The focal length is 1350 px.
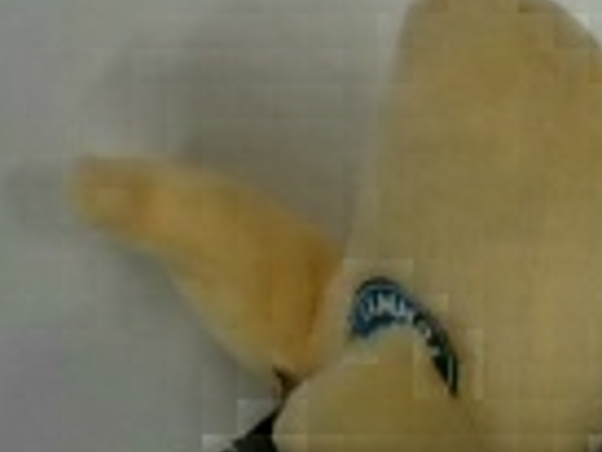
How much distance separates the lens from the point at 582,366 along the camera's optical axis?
15.3 centimetres

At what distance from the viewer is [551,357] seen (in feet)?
0.498

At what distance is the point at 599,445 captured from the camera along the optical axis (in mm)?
157

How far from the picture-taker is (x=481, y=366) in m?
0.152

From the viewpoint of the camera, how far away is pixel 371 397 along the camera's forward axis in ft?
0.479

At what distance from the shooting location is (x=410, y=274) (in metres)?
0.156

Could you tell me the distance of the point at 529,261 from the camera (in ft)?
0.502

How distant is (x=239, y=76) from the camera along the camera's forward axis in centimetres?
18.7

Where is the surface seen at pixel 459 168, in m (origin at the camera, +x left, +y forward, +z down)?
(-0.018, 0.156, -0.006)

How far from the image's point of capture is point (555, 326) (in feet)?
0.499
